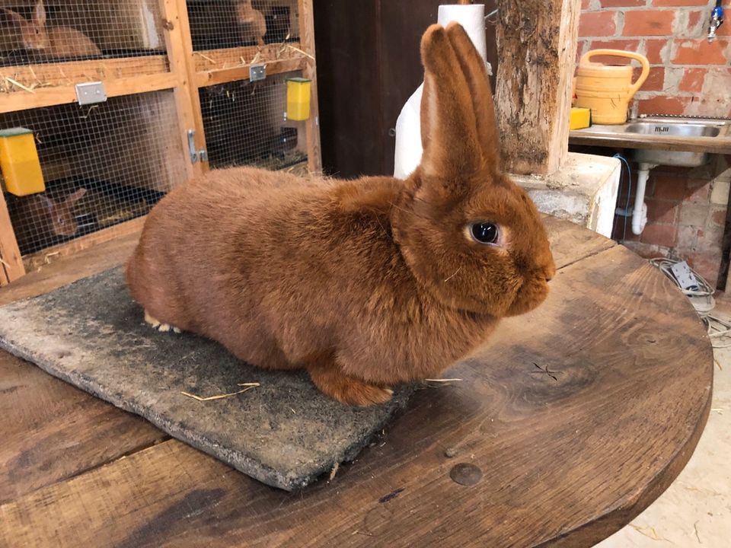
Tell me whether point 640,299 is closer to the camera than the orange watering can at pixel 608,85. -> yes
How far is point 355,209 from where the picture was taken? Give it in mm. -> 1358 millimeters
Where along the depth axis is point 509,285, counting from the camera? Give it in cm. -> 131.8 centimeters
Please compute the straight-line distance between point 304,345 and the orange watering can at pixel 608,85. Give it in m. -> 2.088 meters
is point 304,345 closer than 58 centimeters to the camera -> no
